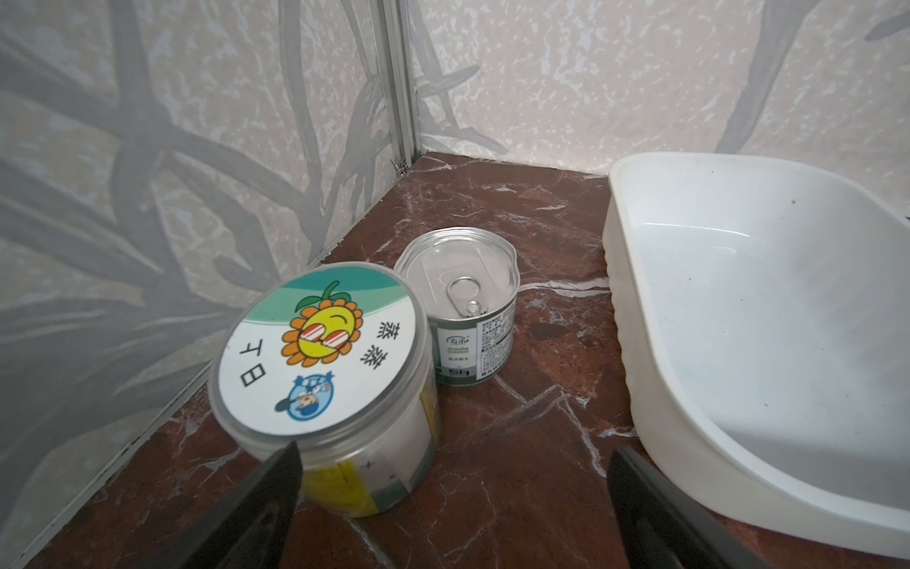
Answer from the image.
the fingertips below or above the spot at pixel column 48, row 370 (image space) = Below.
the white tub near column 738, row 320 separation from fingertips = 246 mm.
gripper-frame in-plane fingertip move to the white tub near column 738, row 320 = Right: 205 mm and down: 38 mm.
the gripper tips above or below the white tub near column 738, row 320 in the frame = Below.
